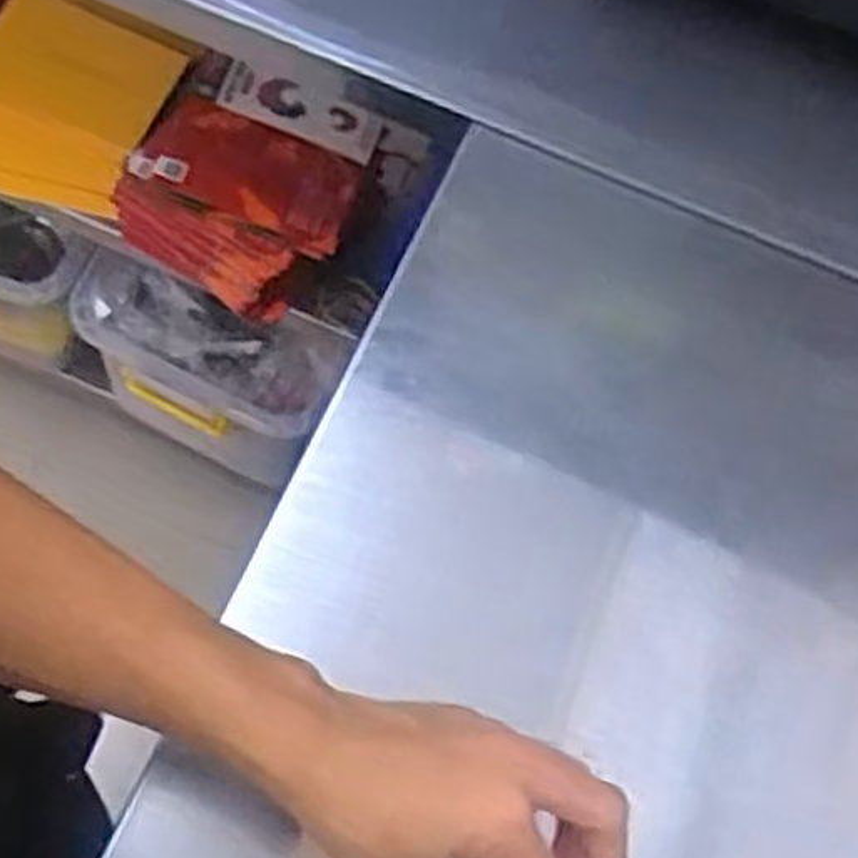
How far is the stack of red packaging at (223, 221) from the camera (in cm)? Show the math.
Edges: (125, 164), (333, 254)
True size ≈ 18.9 cm
Size in pixels = sqrt((333 - 125)^2 + (254 - 164)^2) = 227 px
Focal length ≈ 1220 px
Distance from the camera = focal length * true size / size in pixels = 1220 * 18.9 / 227 = 101.6 cm
